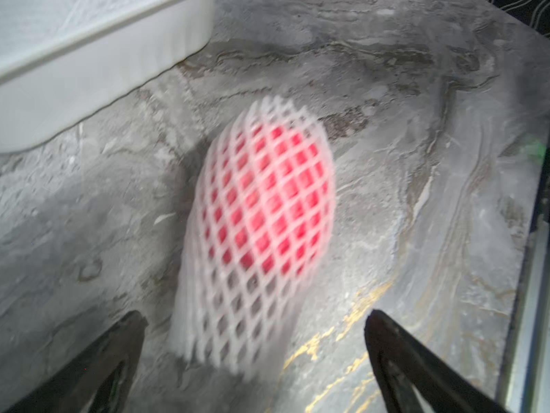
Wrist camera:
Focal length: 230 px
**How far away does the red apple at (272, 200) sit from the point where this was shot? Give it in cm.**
11.5 cm

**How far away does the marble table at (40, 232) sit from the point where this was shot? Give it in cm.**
13.6 cm

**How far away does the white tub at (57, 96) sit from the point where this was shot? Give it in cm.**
13.0 cm

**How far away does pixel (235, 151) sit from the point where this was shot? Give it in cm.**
12.0 cm

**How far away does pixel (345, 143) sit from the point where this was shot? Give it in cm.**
22.0 cm

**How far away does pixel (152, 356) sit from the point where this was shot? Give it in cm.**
13.0 cm

